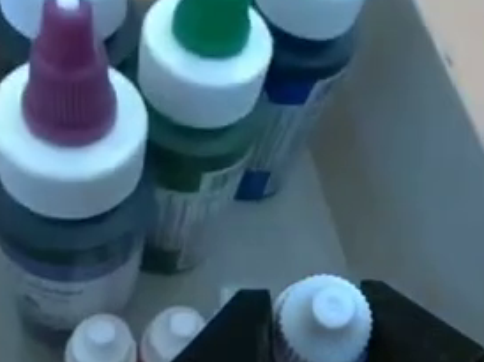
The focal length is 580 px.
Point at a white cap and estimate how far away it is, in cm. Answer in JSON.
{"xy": [101, 346], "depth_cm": 13.1}
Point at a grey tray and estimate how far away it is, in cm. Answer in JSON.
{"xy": [391, 212], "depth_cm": 18.3}
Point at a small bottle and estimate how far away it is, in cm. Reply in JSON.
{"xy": [207, 37], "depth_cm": 11.0}
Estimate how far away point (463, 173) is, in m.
0.153
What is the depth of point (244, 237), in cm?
20.3
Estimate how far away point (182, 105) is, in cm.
11.7
